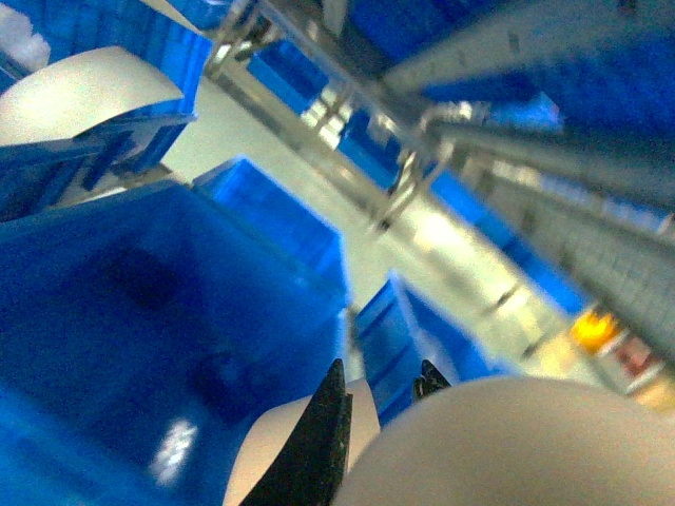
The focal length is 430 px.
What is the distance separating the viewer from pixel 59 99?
1.693ft

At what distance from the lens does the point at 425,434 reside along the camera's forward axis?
0.235 feet

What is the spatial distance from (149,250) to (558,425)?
2.000ft

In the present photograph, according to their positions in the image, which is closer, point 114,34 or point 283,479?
point 283,479

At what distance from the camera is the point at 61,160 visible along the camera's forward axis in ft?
1.53

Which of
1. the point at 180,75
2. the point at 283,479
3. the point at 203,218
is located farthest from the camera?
the point at 180,75

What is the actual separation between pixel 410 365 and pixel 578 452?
721mm

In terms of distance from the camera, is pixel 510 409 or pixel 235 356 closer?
pixel 510 409

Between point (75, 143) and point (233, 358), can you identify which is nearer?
point (75, 143)

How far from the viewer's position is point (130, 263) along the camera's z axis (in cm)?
57.6

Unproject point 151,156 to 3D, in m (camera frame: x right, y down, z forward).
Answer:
(-0.368, -0.199, 0.789)

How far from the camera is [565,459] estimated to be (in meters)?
0.07

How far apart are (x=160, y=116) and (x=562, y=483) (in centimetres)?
82.9

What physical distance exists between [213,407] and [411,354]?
383 mm

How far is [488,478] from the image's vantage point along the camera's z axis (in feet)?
0.21

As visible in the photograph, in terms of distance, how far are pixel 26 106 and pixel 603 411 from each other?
0.65 m

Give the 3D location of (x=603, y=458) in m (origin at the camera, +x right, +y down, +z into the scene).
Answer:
(0.039, 0.030, 0.065)

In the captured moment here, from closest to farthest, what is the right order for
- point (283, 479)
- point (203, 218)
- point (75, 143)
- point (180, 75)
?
point (283, 479) < point (75, 143) < point (203, 218) < point (180, 75)

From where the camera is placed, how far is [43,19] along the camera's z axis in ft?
1.85

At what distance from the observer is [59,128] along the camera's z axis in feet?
1.67

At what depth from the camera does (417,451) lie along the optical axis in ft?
0.23

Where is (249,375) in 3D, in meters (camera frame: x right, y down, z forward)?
(-0.144, 0.165, 0.615)
